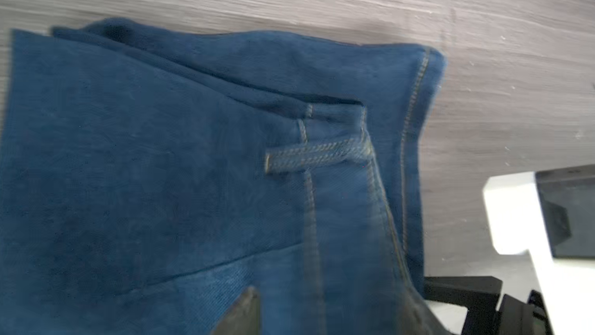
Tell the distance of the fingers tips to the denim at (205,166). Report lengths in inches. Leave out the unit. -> 3.8
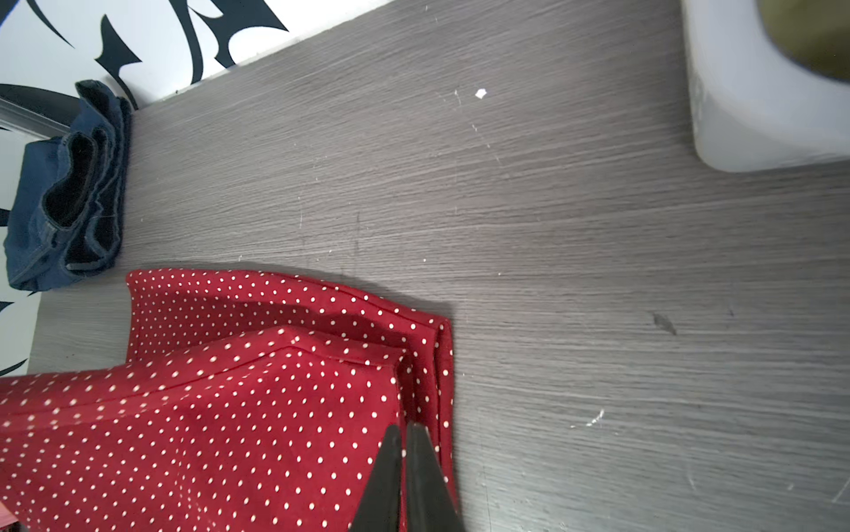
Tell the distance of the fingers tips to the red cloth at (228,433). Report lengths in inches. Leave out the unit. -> 8.7
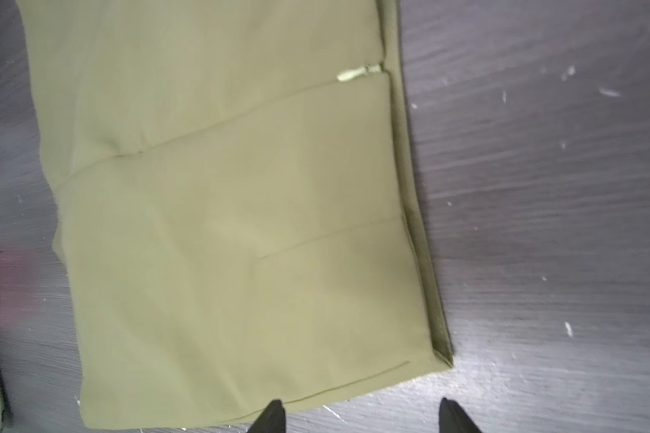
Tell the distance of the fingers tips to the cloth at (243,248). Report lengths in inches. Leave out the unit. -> 5.7
